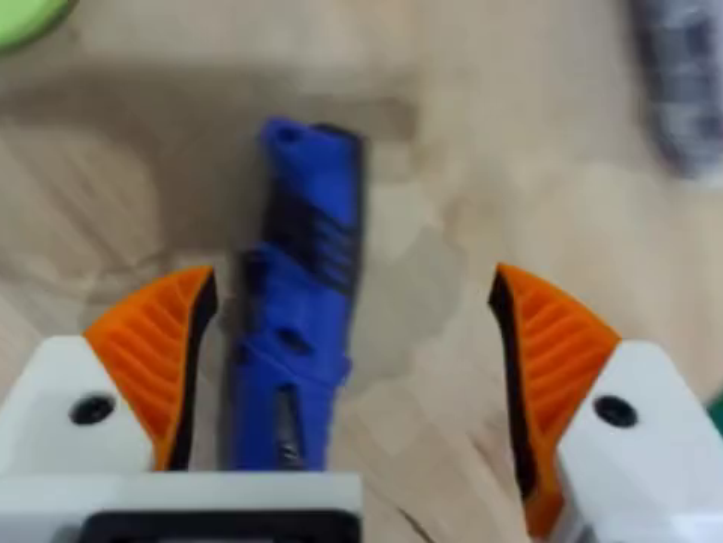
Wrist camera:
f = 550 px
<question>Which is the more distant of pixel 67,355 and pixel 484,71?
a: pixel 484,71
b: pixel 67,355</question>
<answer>a</answer>
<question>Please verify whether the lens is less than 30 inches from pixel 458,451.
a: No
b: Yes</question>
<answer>b</answer>
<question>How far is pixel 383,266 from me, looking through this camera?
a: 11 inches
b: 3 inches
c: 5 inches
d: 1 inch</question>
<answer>a</answer>
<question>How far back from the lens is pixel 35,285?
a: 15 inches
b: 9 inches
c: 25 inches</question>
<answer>b</answer>
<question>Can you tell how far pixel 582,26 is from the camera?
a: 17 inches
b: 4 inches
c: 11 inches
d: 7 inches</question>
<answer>c</answer>
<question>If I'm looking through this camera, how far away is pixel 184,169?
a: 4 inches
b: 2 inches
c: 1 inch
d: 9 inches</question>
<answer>d</answer>
